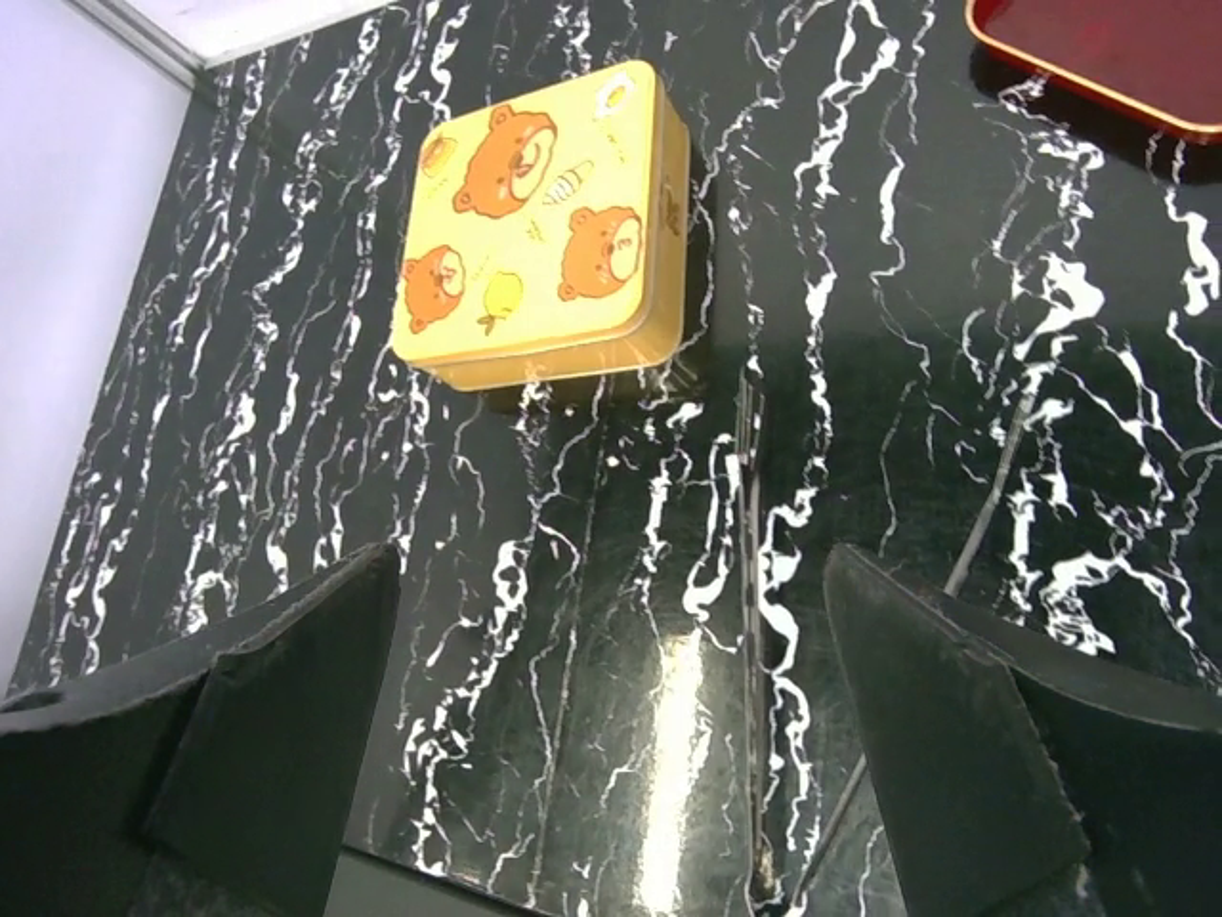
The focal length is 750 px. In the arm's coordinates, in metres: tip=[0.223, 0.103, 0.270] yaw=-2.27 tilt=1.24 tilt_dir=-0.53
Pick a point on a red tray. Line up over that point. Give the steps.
Red tray: at (1142, 56)
Where the gripper would land: (851, 655)
Offset right in the picture ≈ 0.178 m
Offset up in the picture ≈ 0.289 m
Picture right, in the arm's axes = (cos(yaw), sin(yaw)) = (cos(-2.27), sin(-2.27)) = (-0.644, -0.765)
Picture up, in the arm's axes = (-sin(yaw), cos(yaw)) = (0.765, -0.644)
Move = offset right × picture right + offset up × picture up = 0.178 × (-0.644, -0.765) + 0.289 × (0.765, -0.644) = (0.106, -0.322) m
Goal = tip + move = (0.223, 0.103) + (0.106, -0.322) = (0.329, -0.219) m
Length of the move = √(0.106² + (-0.322)²) = 0.339 m
Already lined up (within 0.02 m)? 0.339 ≥ 0.02, so no
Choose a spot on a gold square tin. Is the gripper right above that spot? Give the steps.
Gold square tin: at (545, 253)
Where the gripper would land: (851, 655)
Offset right in the picture ≈ -0.142 m
Offset up in the picture ≈ 0.234 m
Picture right, in the arm's axes = (cos(yaw), sin(yaw)) = (cos(-2.27), sin(-2.27)) = (-0.644, -0.765)
Picture up, in the arm's axes = (-sin(yaw), cos(yaw)) = (0.765, -0.644)
Move = offset right × picture right + offset up × picture up = -0.142 × (-0.644, -0.765) + 0.234 × (0.765, -0.644) = (0.270, -0.042) m
Goal = tip + move = (0.223, 0.103) + (0.270, -0.042) = (0.493, 0.061) m
Length of the move = √(0.270² + (-0.042)²) = 0.273 m
Lined up (within 0.02 m)? 0.273 ≥ 0.02, so no
